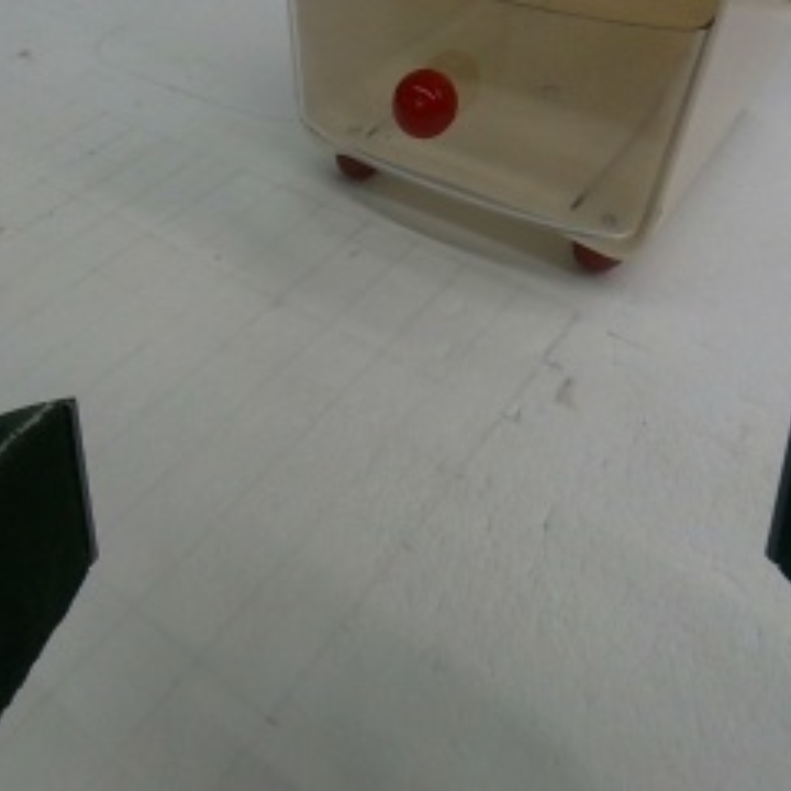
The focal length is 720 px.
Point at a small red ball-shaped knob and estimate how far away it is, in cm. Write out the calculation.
Position in the image: (426, 97)
Endpoints: (425, 70), (425, 136)
Size in pixels = 136 - 70 = 66 px
Real size ≈ 1.6 cm
Distance = focal length * real size / size in pixels = 720 * 1.6 / 66 = 17.5 cm
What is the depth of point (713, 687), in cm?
14.2
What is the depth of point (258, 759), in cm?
13.6
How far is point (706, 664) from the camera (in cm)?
14.5
